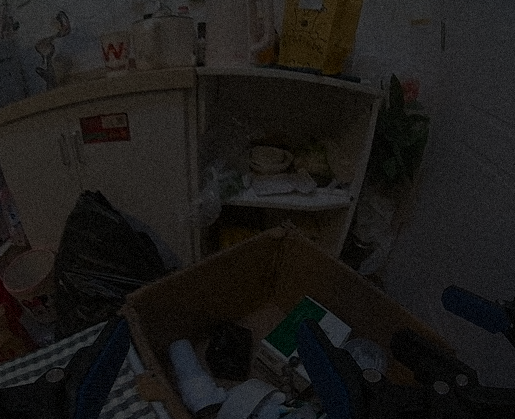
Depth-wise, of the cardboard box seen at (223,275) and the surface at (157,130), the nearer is the cardboard box seen at (223,275).
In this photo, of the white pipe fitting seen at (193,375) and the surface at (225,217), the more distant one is the surface at (225,217).
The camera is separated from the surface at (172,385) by 27.0 centimetres.
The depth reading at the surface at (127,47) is 54.7 centimetres.
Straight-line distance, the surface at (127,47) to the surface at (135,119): 21.0 centimetres.
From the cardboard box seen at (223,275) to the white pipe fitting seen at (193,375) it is 12.4 centimetres.
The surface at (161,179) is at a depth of 68.4 centimetres.
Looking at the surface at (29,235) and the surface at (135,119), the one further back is the surface at (29,235).
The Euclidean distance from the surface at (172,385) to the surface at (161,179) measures 53.7 centimetres.
